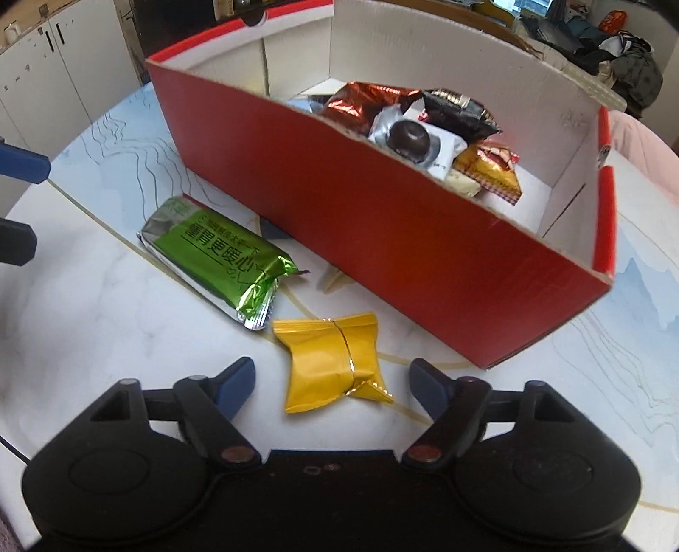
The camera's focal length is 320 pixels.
**Measured side to side, is the green snack bar larger than 10 cm?**
nope

**Determine whether the red box or the green snack bar is closer to the camera.**
the red box

**The yellow snack — depth?**
13.3 cm.

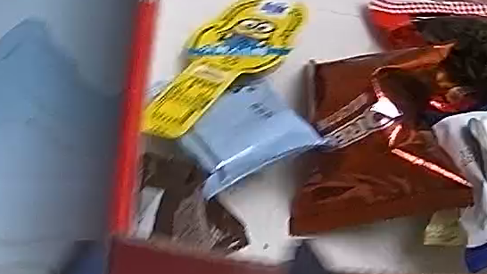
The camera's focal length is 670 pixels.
**Measured side to side, is the light-blue packet at column 248, row 137 larger than 8.6 cm?**
nope

**The brown foil packet at column 368, row 163 — depth?**
27.6 cm.

